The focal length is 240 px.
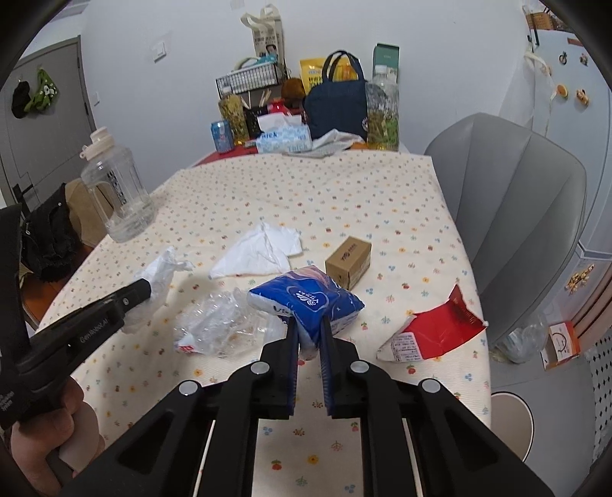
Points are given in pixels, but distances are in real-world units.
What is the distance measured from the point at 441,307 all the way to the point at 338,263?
0.11 metres

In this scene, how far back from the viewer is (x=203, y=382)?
16.9 centimetres

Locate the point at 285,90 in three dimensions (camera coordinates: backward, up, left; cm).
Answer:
(-74.5, 67.5, 8.1)

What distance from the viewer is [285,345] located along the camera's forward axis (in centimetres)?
9.2

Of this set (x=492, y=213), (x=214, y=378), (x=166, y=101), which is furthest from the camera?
(x=166, y=101)

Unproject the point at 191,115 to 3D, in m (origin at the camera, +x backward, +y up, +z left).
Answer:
(-0.908, 0.735, 0.575)

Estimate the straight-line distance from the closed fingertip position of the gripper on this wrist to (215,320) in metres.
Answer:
0.09

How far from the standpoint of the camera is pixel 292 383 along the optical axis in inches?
2.87

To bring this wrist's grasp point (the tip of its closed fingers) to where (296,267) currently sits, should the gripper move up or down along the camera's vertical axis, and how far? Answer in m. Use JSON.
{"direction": "up", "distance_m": 0.031}

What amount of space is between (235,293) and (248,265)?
6.5 centimetres

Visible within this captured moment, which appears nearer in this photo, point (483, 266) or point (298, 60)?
point (483, 266)

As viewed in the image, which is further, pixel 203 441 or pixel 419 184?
pixel 419 184

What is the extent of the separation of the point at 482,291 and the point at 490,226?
0.17 meters

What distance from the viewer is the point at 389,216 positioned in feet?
1.02

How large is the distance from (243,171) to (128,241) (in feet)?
0.99

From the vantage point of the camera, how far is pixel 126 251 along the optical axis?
33.8 cm

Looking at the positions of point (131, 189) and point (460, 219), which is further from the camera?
point (460, 219)

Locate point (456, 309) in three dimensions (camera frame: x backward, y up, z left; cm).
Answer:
(-16.8, -4.0, -12.9)

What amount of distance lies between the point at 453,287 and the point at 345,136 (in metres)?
0.54

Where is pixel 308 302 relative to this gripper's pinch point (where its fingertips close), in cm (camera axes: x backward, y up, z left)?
(1.0, 1.6, 0.0)

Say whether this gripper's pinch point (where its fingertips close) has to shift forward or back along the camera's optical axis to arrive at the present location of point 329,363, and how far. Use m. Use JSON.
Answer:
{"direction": "back", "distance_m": 0.050}

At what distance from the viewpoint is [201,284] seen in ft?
0.84

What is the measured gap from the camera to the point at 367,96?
0.47 metres

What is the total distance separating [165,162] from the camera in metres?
1.12

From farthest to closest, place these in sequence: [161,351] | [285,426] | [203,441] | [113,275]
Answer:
[113,275], [161,351], [285,426], [203,441]

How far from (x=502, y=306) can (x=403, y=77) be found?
88.4 cm

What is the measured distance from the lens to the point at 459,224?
53.8cm
